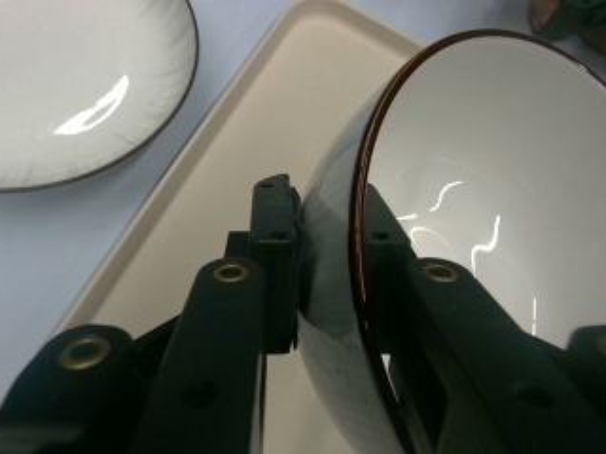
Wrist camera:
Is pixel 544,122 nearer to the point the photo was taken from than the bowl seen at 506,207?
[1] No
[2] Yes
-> [2] Yes
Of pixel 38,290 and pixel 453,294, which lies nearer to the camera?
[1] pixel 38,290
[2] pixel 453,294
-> [2] pixel 453,294
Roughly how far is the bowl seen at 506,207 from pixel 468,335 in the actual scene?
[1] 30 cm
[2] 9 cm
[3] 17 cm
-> [2] 9 cm
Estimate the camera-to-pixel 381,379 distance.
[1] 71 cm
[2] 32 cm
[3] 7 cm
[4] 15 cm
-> [3] 7 cm
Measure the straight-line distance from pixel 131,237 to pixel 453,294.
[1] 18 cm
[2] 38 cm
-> [1] 18 cm
